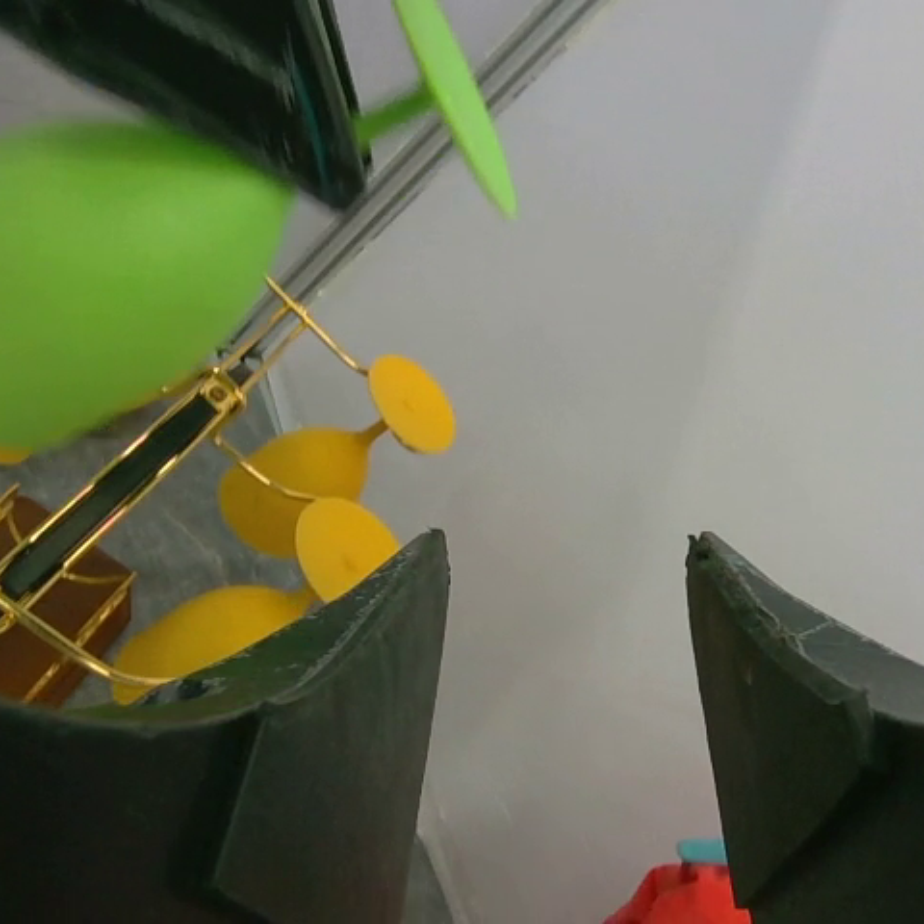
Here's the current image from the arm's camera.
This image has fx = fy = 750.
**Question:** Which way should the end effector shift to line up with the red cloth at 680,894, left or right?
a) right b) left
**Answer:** a

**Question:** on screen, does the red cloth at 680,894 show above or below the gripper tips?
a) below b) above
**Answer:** a

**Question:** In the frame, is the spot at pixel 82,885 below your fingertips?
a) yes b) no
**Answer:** a

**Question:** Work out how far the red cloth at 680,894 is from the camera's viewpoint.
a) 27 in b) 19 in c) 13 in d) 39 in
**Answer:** c

